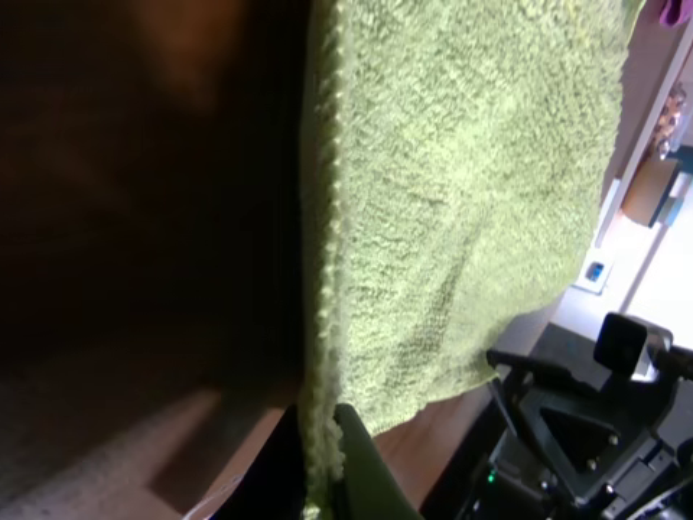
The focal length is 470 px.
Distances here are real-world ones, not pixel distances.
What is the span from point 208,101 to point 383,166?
2.08 inches

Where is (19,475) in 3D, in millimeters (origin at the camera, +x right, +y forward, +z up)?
(-46, 63, -31)

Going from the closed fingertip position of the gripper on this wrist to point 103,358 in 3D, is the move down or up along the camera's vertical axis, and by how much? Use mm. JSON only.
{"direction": "up", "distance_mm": 19}

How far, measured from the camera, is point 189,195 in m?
0.07

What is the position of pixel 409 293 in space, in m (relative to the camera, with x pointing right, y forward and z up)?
(0.020, 0.152, -0.011)

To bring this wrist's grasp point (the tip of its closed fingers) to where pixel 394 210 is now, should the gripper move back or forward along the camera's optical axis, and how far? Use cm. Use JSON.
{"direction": "forward", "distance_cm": 2.9}

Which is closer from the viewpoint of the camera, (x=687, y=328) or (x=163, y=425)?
(x=163, y=425)

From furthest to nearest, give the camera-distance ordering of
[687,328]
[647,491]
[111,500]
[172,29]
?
[687,328]
[647,491]
[111,500]
[172,29]

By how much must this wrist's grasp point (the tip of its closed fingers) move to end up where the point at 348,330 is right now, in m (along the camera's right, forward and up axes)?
(0.007, 0.031, 0.015)

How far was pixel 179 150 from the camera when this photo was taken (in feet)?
0.21

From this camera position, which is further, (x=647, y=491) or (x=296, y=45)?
(x=647, y=491)

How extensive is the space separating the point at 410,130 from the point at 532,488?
465mm

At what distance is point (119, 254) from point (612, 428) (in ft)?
1.09

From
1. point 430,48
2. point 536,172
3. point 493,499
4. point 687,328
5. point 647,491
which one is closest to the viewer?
point 430,48

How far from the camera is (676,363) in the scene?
1.078 ft

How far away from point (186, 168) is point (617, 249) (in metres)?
4.08

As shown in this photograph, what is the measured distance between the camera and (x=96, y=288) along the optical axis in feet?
0.20

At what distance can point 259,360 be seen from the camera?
0.10 meters

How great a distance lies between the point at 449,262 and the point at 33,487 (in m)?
0.14

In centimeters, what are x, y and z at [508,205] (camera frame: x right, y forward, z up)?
(6.8, 20.1, 2.3)

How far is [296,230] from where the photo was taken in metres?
0.10

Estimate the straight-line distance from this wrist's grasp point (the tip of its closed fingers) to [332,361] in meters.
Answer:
0.01

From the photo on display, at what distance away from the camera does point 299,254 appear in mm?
100

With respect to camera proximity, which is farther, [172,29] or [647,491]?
[647,491]

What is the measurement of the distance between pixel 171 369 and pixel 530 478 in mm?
490

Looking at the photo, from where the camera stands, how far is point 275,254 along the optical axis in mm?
93

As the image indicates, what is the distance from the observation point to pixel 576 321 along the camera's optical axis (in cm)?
374.0
